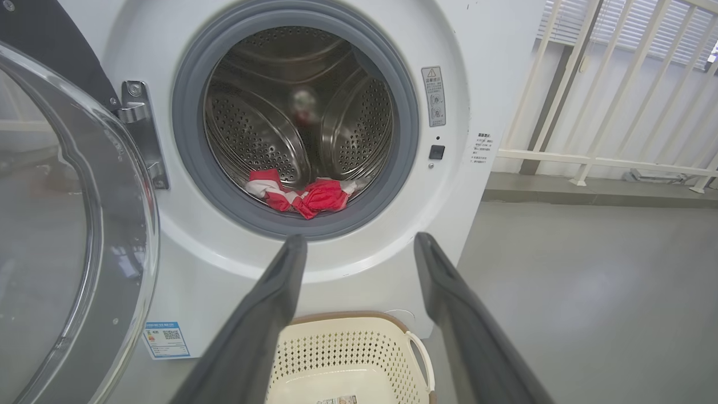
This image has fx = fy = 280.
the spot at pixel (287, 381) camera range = 53.9 cm
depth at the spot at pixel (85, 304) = 25.6 cm
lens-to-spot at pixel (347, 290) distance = 51.7 cm
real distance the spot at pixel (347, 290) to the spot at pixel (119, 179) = 38.5 cm
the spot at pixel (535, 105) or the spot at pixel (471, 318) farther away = the spot at pixel (535, 105)
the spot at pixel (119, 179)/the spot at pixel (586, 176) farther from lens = the spot at pixel (586, 176)
